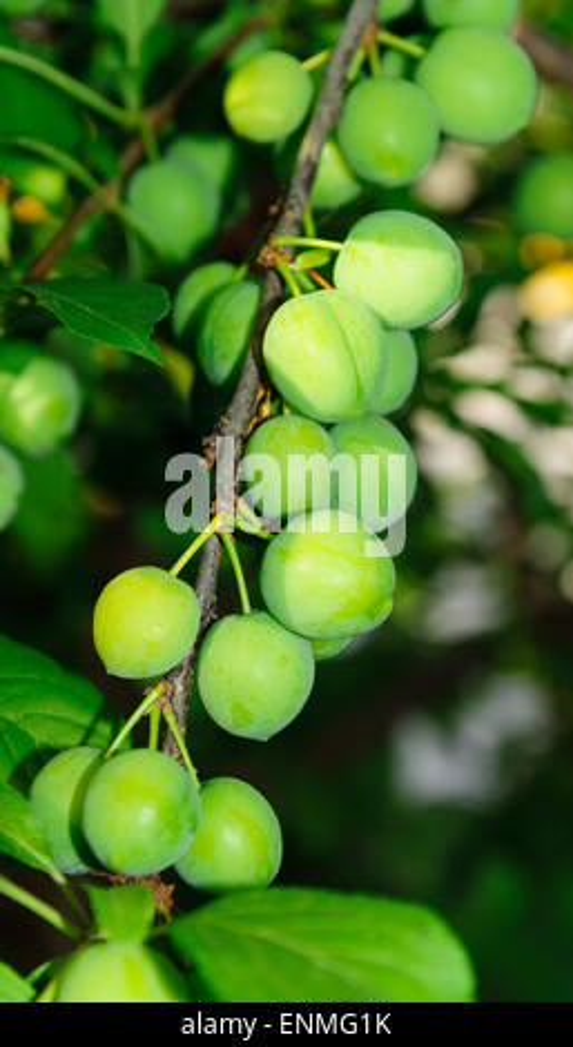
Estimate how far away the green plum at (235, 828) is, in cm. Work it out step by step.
Edges: (229, 778), (229, 891)
Real size ≈ 2.4 cm
Size in pixels = 891 − 778 = 113 px
Focal length ≈ 2190 px
Depth = focal length × real size ÷ size in pixels = 2190 × 2.4 ÷ 113 = 46.5 cm
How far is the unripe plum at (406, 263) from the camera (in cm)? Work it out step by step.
Edges: (333, 270), (464, 270)
Real size ≈ 2.9 cm
Size in pixels = 464 − 333 = 131 px
Depth = focal length × real size ÷ size in pixels = 2190 × 2.9 ÷ 131 = 48.5 cm
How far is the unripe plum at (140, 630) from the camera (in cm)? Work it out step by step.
Edges: (146, 567), (146, 680)
Real size ≈ 2.4 cm
Size in pixels = 680 − 567 = 113 px
Depth = focal length × real size ÷ size in pixels = 2190 × 2.4 ÷ 113 = 46.5 cm
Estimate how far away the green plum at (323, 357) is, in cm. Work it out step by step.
Edges: (326, 290), (325, 424)
Real size ≈ 2.9 cm
Size in pixels = √((326 − 325)² + (424 − 290)²) = 134 px
Depth = focal length × real size ÷ size in pixels = 2190 × 2.9 ÷ 134 = 47.4 cm
